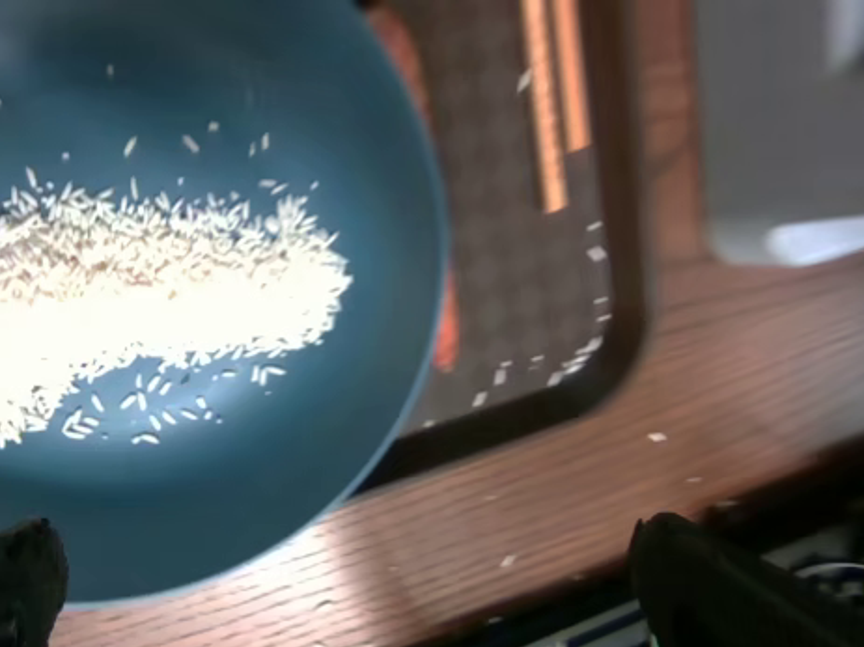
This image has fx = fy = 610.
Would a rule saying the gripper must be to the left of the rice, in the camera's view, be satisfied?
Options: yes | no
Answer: no
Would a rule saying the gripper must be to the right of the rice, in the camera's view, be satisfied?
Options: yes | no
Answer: yes
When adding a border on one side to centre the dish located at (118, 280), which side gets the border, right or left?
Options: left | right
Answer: left
